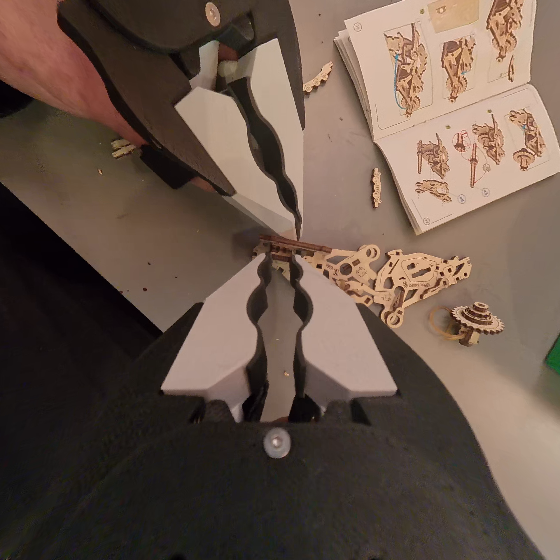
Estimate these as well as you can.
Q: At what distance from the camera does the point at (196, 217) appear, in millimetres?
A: That's 180 mm.
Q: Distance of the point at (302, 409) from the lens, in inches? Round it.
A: 7 in, roughly.
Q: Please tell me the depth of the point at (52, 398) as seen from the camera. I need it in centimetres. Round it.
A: 17 cm.
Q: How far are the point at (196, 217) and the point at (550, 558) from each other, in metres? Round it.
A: Roughly 0.45 m.
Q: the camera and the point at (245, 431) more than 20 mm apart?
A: Yep.
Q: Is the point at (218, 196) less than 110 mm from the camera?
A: Nope.
